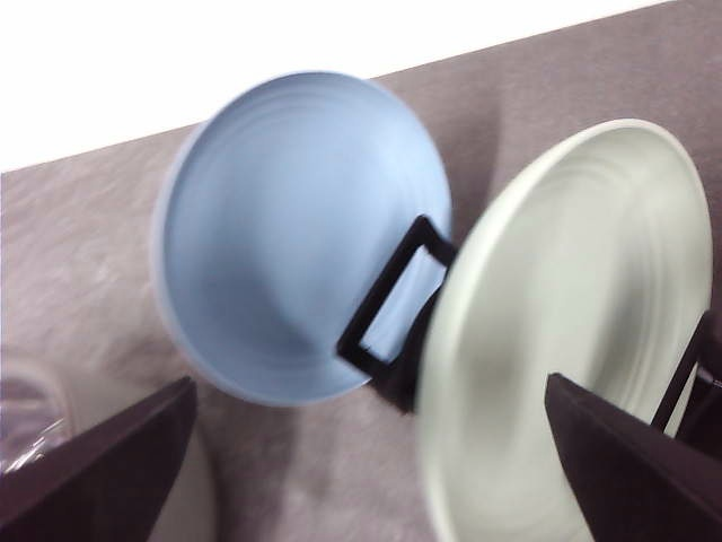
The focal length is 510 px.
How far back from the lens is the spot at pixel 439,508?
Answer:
It's about 16.8 centimeters away.
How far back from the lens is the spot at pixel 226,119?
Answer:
It's about 27.2 centimeters away.
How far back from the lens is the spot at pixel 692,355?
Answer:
It's about 23.8 centimeters away.
